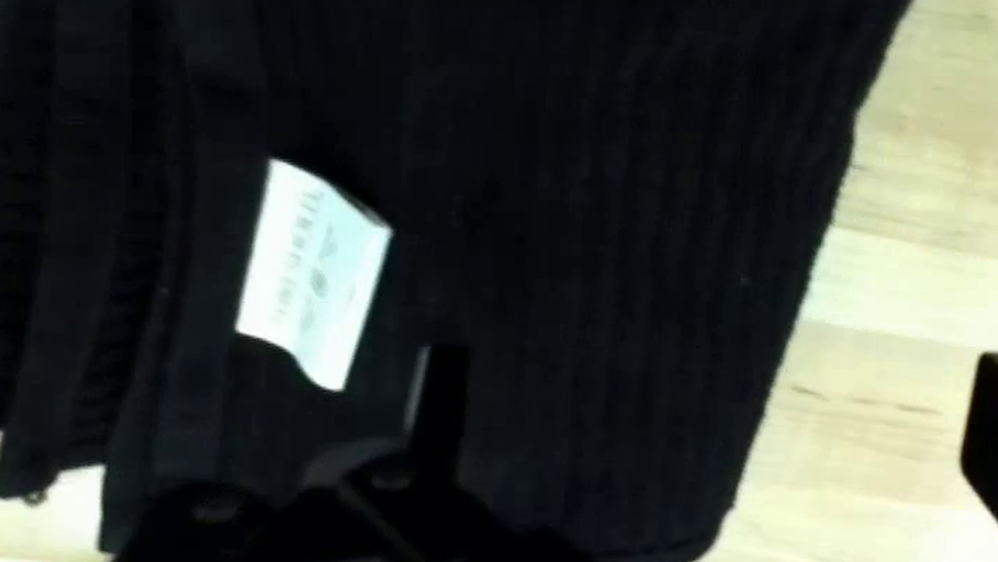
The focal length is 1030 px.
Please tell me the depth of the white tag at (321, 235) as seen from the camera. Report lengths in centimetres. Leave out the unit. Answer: 22.9
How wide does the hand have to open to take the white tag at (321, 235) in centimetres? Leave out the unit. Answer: 2.9
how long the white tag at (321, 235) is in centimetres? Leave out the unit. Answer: 4.1
